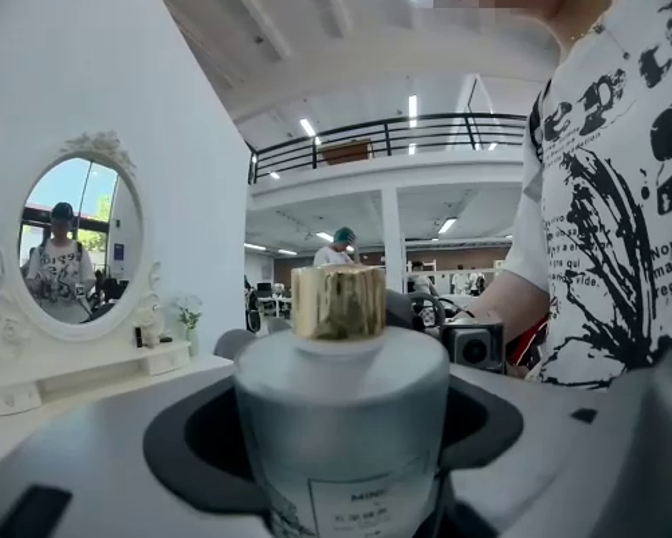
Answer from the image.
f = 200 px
**Find the depth of the bottle at [342, 438]. Give it in meters.**
0.06 m

**From the camera's viewpoint, is the surface at [311, 163] closer in than the surface at [161, 201]?**
No

**quick q: the surface at [462, 167] under 2 m from the cam?**
No

**The surface at [160, 348] is it farther from camera than the surface at [482, 167]?**
No

